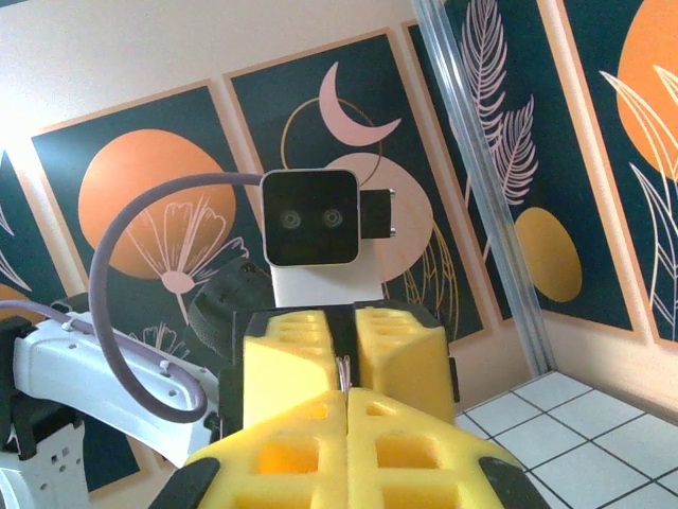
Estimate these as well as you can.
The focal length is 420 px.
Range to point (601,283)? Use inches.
About 25.2 in.
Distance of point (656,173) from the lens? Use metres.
Close to 0.489 m.
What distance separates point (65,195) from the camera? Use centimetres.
Looks like 70.8 cm.
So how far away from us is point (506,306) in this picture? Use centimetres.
Approximately 84.8 cm.
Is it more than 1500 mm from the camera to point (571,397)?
no
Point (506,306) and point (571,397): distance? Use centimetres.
They're about 20.7 cm apart.
